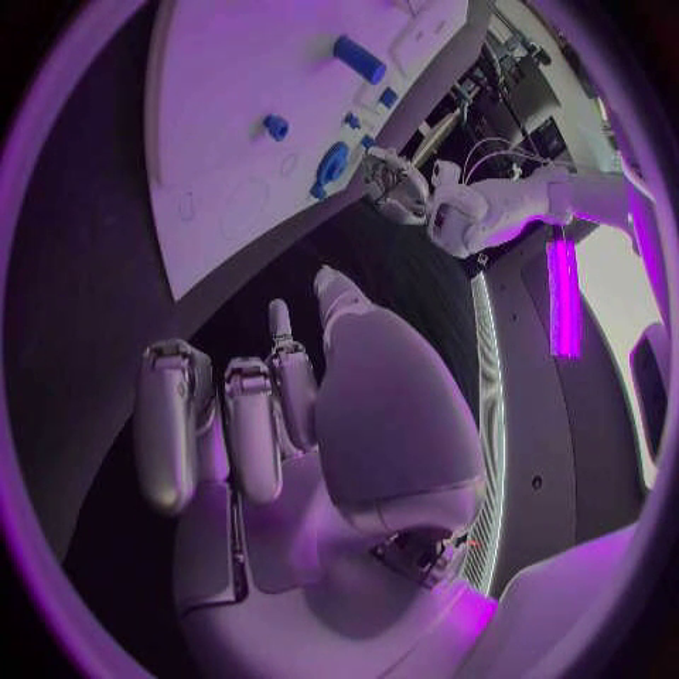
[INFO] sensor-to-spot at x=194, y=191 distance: 10 cm.
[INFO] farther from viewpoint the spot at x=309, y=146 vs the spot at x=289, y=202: The spot at x=289, y=202.
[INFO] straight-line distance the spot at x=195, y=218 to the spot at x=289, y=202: 15 cm.
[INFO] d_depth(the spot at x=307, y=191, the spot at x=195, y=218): 14 cm.
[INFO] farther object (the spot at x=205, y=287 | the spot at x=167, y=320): The spot at x=205, y=287.
